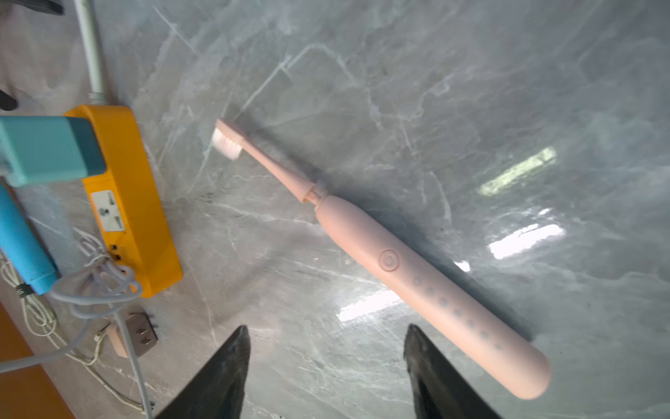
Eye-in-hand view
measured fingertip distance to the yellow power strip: 20 cm
